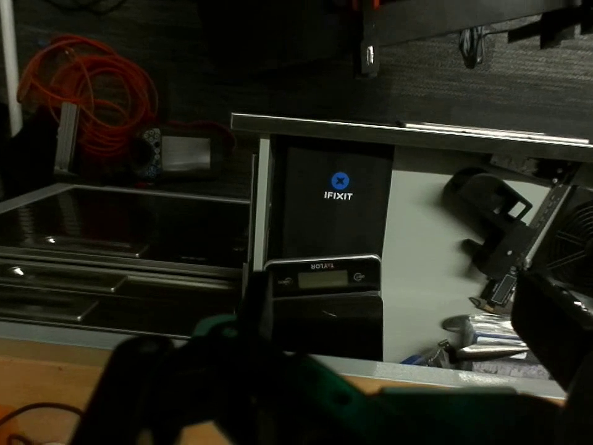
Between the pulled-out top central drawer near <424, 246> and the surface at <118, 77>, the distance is 1077 mm.
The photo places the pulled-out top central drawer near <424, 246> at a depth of 586 mm.
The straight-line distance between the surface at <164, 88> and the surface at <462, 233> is 1012 mm.
